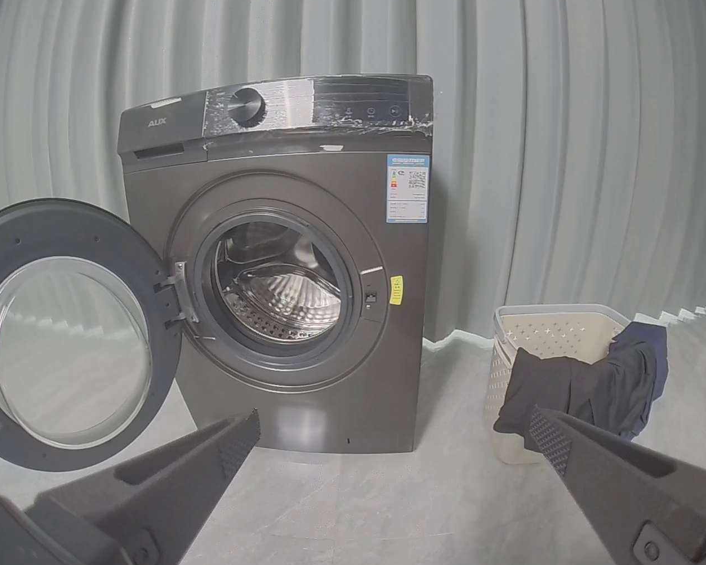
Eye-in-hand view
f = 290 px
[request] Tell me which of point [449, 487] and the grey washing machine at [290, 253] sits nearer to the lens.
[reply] point [449, 487]
